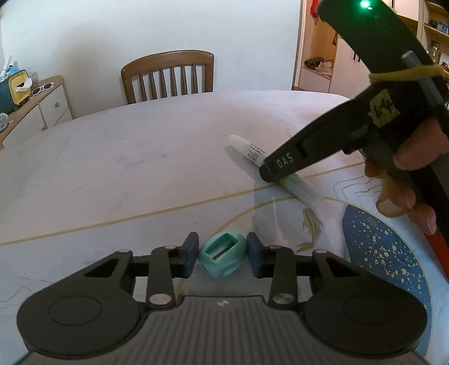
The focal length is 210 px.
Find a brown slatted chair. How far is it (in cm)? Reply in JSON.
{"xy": [169, 61], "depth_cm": 84.3}
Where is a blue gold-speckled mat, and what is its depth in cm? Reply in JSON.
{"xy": [387, 253], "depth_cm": 15.5}
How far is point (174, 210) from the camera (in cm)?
19.6
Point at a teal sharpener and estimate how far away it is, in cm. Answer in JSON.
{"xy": [223, 257], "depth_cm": 12.7}
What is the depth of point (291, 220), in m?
0.19
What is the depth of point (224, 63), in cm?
96.9
